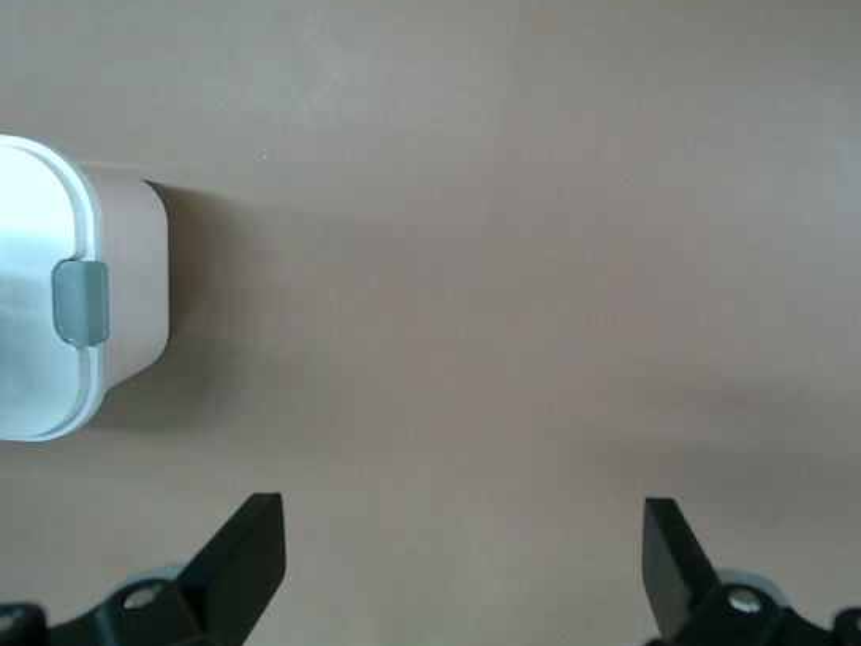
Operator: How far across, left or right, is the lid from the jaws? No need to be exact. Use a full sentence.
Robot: To line the gripper up with the lid, it needs to move 0.32 m to the left.
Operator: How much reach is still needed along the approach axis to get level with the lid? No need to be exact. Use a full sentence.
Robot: Projected onto the approach axis, the distance from the fingertips to the lid comes to 0.29 m.
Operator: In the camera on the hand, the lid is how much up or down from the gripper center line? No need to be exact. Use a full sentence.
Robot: To bring the jaws onto the lid vertically in the wrist view, the gripper should travel 0.03 m up.
